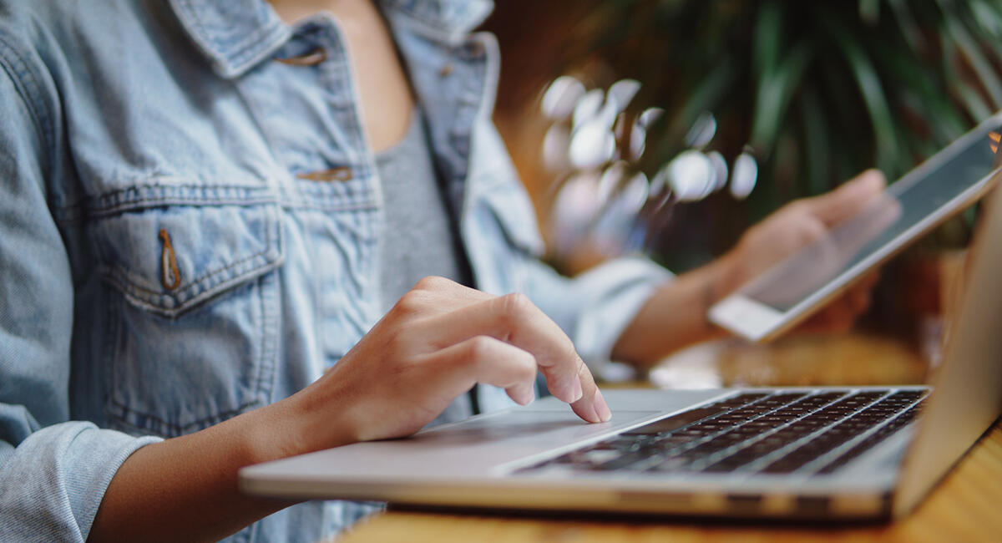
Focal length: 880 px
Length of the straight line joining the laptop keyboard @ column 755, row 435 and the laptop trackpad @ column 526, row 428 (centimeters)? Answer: 9.4 centimeters
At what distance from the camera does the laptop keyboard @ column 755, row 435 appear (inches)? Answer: 12.6 inches
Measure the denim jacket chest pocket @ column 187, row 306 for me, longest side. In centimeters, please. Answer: 13.3 centimeters
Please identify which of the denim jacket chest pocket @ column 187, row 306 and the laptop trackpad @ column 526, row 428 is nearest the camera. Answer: the laptop trackpad
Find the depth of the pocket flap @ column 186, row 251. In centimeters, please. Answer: 47.0 centimeters
